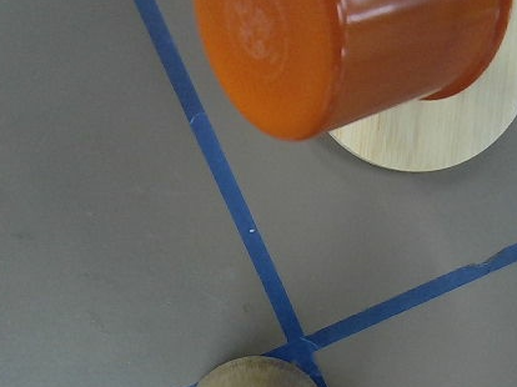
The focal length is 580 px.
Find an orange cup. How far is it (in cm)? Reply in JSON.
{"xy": [320, 40], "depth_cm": 14.4}
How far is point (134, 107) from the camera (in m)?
0.30
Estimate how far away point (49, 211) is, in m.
0.30
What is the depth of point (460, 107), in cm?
30.7
